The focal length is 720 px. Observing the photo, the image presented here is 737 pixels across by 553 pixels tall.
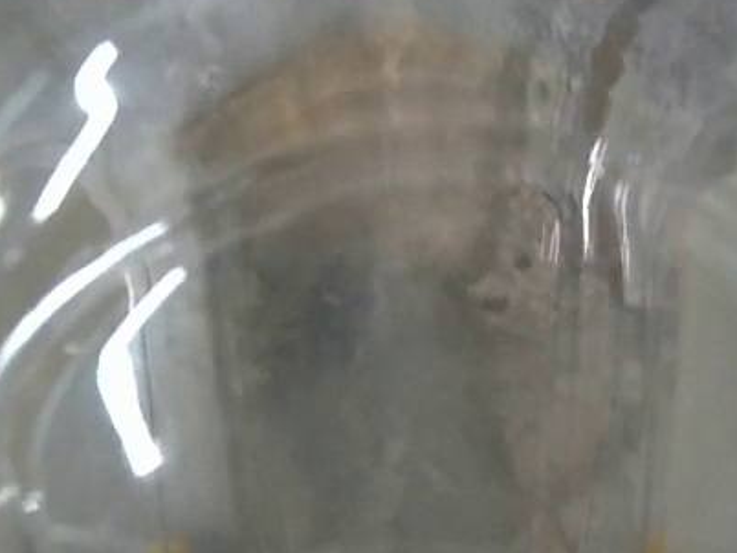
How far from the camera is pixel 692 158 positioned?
0.084 meters

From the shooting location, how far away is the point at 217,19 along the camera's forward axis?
0.249 feet

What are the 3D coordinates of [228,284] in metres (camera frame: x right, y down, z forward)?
(-0.016, 0.001, 0.084)

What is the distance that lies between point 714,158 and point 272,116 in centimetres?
5.2

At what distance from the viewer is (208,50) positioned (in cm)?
7.7

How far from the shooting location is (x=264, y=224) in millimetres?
82

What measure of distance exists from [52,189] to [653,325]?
0.072 m

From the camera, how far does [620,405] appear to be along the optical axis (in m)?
0.091

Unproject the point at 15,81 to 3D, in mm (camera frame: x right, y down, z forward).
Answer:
(-37, -20, 77)

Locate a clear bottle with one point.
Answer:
(404, 317)

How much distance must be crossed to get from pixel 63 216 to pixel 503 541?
0.069 m

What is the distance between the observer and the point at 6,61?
0.076 m

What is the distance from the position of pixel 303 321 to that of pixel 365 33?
0.110 feet

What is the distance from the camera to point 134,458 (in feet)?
0.289

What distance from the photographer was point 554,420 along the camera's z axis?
3.63 inches
